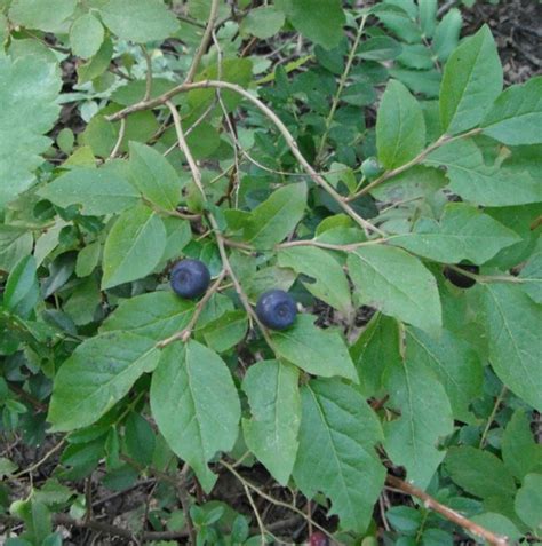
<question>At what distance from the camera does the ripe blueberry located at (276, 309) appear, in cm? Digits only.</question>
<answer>26.1</answer>
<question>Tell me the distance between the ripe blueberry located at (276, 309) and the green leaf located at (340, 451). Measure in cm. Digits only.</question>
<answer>3.5</answer>
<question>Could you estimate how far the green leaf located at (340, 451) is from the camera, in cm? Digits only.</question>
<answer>26.5</answer>
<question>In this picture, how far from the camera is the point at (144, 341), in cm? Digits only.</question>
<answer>26.5</answer>
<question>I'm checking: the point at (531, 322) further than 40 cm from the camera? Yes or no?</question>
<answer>no</answer>
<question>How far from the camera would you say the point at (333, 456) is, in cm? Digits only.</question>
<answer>26.5</answer>
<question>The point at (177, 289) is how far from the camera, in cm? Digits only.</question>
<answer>27.1</answer>
